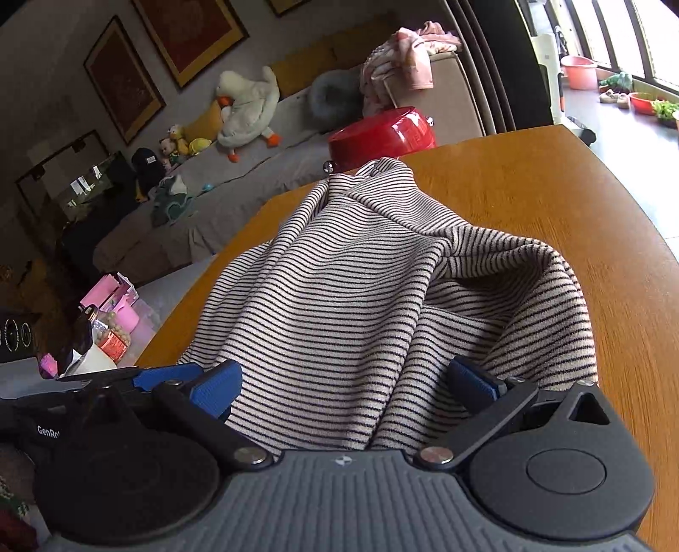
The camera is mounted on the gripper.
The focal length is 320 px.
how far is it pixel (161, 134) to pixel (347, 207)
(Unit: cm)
256.1

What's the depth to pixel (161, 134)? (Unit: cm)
201.2

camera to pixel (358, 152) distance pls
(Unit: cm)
63.5

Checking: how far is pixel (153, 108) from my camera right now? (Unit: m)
1.856

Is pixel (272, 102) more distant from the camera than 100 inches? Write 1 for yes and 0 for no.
0

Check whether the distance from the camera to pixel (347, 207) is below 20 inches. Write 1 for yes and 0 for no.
1

